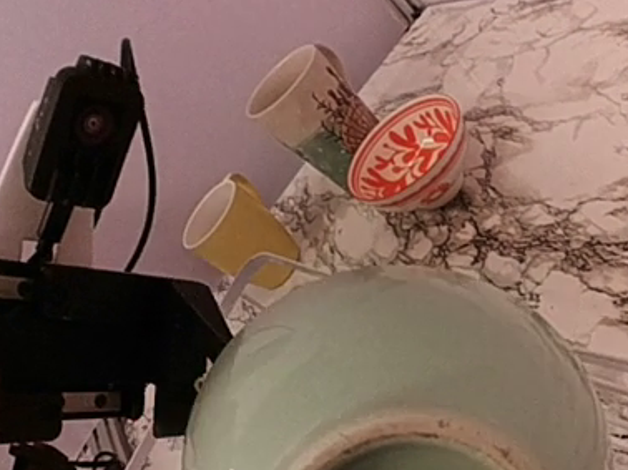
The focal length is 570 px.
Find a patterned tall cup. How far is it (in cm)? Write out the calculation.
Location: (304, 102)
Edge pixels: (292, 149), (346, 81)
Span in the image = √((346 − 292)² + (149 − 81)²) = 87 px
Real span ≈ 8.1 cm
Distance from the camera = focal length × real span ÷ span in the image = 570 × 8.1 ÷ 87 = 53.1 cm
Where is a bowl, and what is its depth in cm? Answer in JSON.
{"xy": [404, 425], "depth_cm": 9.1}
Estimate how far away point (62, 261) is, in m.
0.203
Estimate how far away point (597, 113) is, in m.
0.426
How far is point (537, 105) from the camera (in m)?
0.481
